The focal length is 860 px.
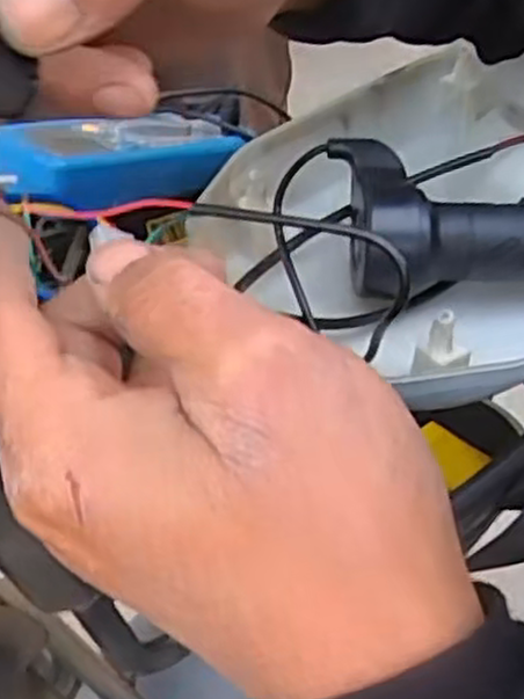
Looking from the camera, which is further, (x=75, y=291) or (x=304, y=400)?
(x=75, y=291)

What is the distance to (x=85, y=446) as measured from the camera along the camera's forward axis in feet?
0.546

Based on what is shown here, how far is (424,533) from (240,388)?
0.044 m

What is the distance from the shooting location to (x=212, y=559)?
0.523 ft

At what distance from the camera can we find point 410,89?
0.436m

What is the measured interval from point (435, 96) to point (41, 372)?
12.64 inches

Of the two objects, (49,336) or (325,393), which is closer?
(325,393)

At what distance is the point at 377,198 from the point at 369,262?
2.6 centimetres

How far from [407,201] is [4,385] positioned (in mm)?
214

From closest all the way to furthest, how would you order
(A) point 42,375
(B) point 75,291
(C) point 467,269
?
1. (A) point 42,375
2. (B) point 75,291
3. (C) point 467,269

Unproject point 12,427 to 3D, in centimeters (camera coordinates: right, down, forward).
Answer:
(-5.0, 1.5, 17.5)

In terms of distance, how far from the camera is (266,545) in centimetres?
15.9

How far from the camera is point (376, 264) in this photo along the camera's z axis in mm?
352

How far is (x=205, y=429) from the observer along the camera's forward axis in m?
0.167

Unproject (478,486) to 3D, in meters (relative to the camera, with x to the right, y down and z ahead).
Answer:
(0.093, 0.059, 0.375)

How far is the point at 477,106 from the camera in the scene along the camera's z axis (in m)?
0.440

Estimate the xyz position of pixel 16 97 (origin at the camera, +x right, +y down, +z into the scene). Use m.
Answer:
(-0.056, -0.058, 0.197)

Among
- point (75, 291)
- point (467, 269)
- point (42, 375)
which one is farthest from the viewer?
point (467, 269)

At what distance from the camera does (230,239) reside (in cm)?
37.9

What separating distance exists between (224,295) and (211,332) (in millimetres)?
11

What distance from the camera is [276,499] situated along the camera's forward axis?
6.26 inches

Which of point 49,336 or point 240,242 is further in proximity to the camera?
point 240,242
